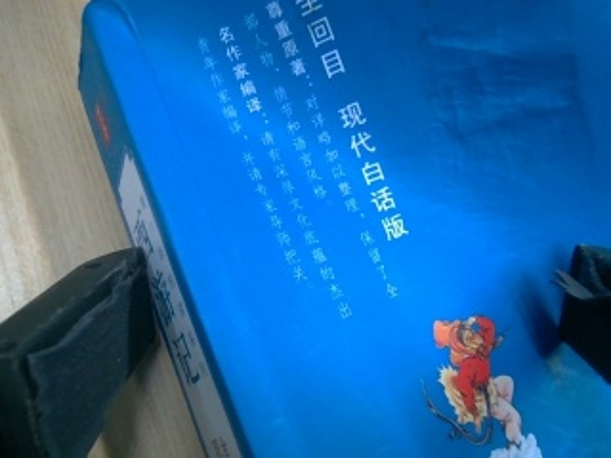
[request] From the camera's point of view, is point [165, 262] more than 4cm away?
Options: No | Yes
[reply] Yes
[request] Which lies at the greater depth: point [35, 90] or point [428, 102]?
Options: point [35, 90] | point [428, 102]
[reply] point [35, 90]
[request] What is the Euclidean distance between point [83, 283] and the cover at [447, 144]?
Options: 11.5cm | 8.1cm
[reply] 8.1cm
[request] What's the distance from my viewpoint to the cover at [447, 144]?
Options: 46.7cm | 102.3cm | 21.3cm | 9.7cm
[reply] 9.7cm
